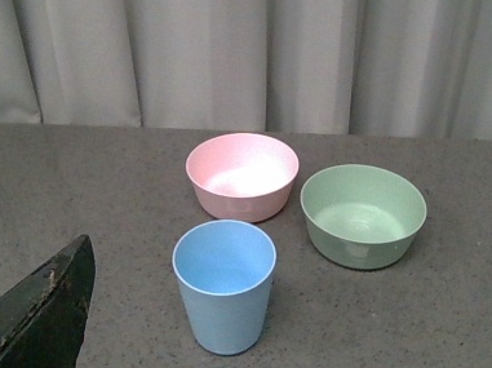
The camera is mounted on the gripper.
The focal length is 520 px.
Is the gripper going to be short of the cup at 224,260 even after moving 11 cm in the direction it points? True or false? True
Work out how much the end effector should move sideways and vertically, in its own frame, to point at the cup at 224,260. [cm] left: 3.3 / down: 23.6
